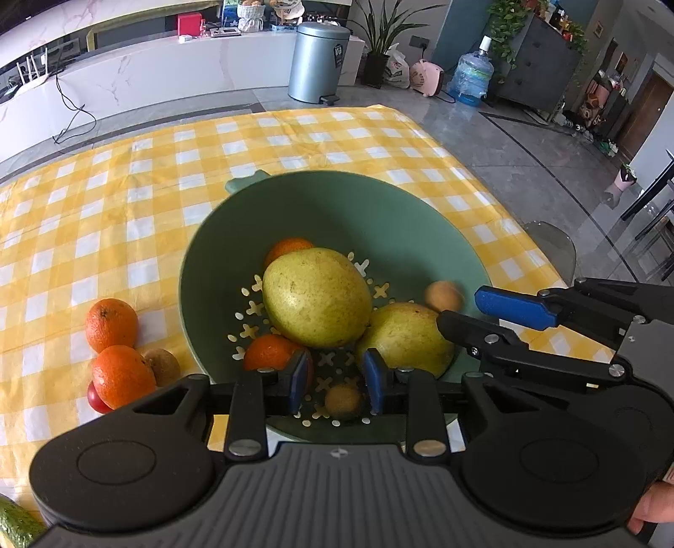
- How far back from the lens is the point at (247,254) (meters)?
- 0.229 m
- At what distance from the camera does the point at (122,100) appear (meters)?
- 1.057 m
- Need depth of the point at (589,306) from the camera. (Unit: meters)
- 0.123 m
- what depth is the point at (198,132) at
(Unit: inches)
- 14.8 in
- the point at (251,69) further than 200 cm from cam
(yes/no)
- no
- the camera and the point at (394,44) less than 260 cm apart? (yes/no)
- yes
